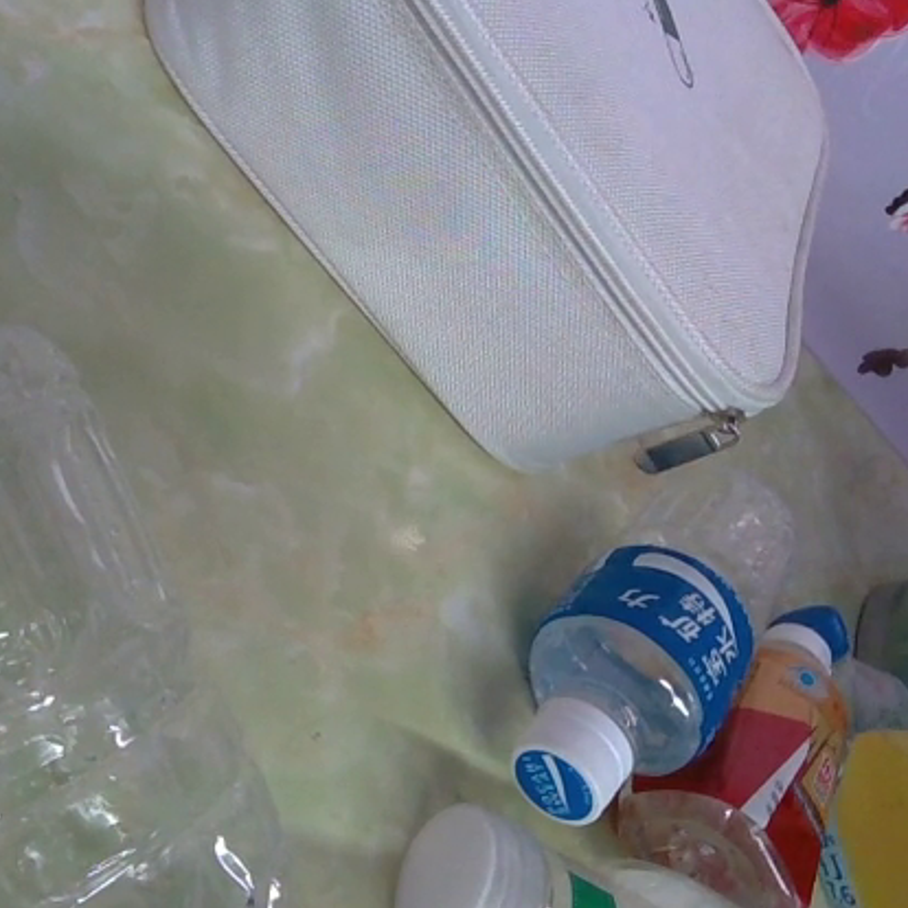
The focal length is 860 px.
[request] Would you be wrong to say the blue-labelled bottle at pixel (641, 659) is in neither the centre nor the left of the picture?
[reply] No.
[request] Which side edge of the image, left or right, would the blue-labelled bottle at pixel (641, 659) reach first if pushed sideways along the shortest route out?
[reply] Right.
